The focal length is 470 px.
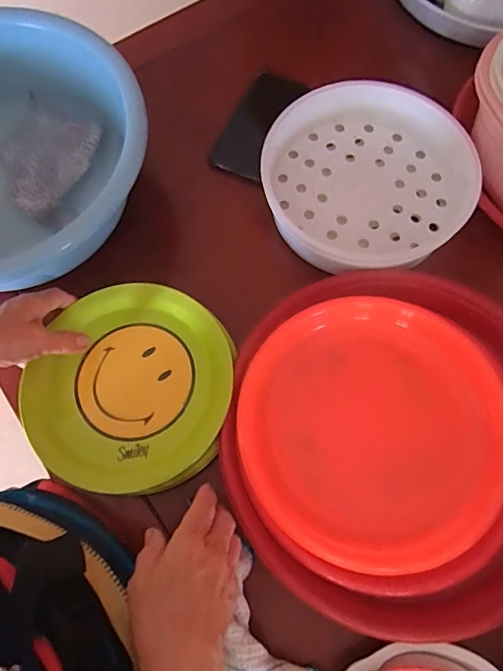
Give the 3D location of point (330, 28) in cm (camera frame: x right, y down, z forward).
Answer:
(12.0, -46.3, 70.8)

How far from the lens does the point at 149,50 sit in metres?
0.662

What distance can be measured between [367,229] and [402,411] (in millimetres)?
201

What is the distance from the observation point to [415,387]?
0.441 meters

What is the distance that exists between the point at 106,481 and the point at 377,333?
0.282m

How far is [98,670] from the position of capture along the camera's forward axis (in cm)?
28.5

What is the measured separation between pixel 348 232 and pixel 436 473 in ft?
0.854

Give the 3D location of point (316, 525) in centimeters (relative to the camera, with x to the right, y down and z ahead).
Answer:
(5.6, 16.2, 40.1)

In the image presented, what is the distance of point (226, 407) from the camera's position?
1.417 feet

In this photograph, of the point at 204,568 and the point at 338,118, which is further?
the point at 338,118

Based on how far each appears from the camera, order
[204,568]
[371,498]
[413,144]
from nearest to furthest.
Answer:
[204,568], [371,498], [413,144]

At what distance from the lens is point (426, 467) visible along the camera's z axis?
418 mm

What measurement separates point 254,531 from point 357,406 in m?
0.147

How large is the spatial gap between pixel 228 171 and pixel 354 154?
0.151m

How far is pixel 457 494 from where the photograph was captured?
0.402 metres

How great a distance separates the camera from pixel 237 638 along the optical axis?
1.177 ft

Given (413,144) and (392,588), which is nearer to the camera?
(392,588)

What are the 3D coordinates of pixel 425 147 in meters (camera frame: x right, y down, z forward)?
(0.204, -0.220, 0.551)

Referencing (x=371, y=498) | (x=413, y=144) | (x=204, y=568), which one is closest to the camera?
(x=204, y=568)

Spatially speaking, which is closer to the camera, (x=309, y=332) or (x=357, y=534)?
(x=357, y=534)

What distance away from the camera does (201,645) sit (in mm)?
286

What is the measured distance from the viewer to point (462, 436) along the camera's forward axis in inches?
16.57

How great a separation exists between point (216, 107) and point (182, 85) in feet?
0.221
